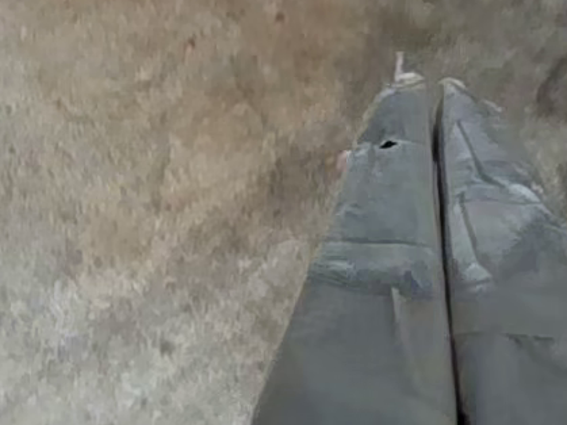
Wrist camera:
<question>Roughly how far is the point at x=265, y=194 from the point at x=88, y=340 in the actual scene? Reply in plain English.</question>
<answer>About 5.7 inches.</answer>
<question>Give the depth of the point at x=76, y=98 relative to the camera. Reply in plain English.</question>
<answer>Approximately 21.3 inches.</answer>
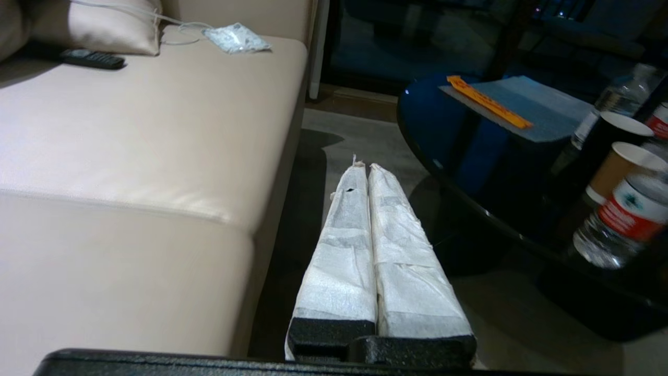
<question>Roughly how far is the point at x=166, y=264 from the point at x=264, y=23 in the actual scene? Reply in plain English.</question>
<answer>About 33.8 inches.</answer>
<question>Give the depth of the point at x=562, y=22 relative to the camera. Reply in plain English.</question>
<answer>Approximately 67.8 inches.</answer>
